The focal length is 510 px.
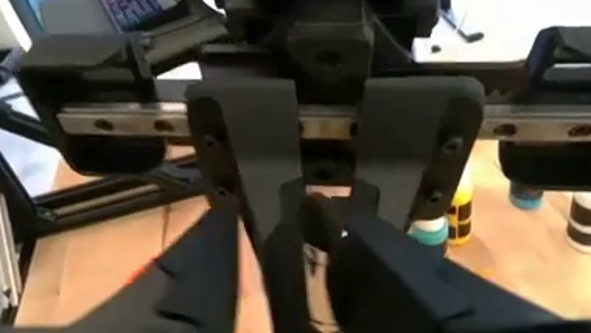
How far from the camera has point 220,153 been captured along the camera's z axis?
0.140 m

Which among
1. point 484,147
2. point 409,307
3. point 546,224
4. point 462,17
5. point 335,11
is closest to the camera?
point 409,307

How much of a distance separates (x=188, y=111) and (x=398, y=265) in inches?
3.00

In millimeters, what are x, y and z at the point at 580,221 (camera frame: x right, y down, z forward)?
(268, 51, 511)

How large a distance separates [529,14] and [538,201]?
87.91 inches

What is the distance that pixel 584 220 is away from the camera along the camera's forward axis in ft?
1.660

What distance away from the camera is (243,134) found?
0.426 feet

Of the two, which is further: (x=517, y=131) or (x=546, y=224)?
(x=546, y=224)

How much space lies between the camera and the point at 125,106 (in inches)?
6.00

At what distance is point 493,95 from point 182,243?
0.106 metres

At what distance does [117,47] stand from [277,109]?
0.171ft

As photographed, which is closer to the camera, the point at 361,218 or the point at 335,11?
the point at 361,218

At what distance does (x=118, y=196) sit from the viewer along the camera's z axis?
0.698 metres

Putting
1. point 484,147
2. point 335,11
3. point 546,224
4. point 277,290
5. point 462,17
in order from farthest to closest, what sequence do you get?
point 462,17, point 484,147, point 546,224, point 335,11, point 277,290

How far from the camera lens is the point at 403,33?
0.149 meters

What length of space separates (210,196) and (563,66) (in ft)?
0.355

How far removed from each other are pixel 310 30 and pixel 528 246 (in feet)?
1.580

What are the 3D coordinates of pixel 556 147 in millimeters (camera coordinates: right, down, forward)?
(84, -7, 173)

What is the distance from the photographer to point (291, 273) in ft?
0.377

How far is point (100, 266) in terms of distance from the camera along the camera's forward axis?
0.622 meters

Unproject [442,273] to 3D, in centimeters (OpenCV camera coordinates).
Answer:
(2.0, 1.5, 7.3)

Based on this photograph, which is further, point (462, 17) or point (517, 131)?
point (462, 17)

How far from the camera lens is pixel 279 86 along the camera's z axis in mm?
127
